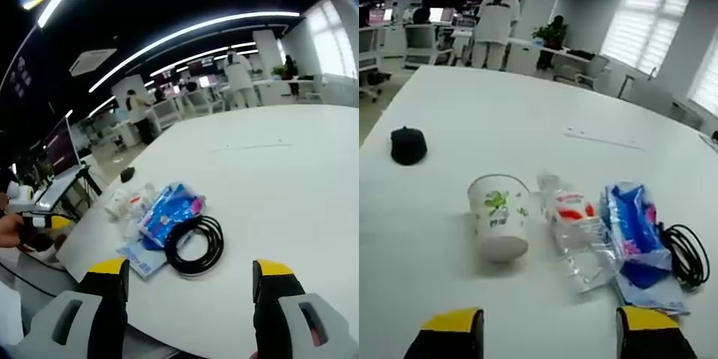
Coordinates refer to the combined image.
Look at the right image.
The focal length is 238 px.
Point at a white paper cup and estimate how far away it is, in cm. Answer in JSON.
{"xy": [499, 216], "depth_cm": 23.4}
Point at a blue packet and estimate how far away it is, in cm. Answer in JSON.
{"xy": [637, 237], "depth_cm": 30.9}
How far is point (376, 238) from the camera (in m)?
0.222
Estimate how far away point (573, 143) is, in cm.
55.1
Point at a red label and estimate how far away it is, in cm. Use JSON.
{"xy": [572, 212], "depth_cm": 27.9}
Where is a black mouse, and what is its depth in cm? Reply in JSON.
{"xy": [410, 145], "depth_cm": 32.1}
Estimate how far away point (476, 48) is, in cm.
226.0
